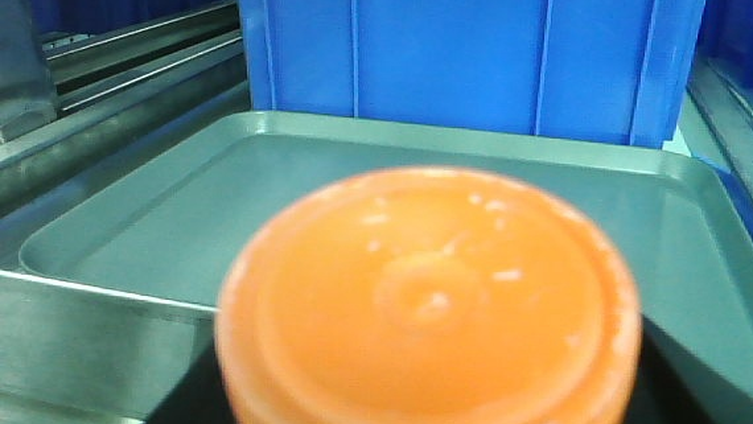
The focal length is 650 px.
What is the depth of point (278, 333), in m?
0.08
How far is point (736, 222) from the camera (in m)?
0.36
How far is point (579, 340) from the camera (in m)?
0.08
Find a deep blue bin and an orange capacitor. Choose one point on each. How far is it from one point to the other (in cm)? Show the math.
Deep blue bin: pixel (463, 15), depth ~ 45.1 cm
Orange capacitor: pixel (430, 336), depth ~ 7.6 cm
Offset in the image plane ~ 13.3 cm
Depth offset = 45.1 - 7.6 = 37.5 cm
Total distance = sqrt(offset in the image plane**2 + depth offset**2) = sqrt(13.3**2 + 37.5**2) = 39.8 cm
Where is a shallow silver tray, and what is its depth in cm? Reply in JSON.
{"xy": [157, 223], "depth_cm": 37.1}
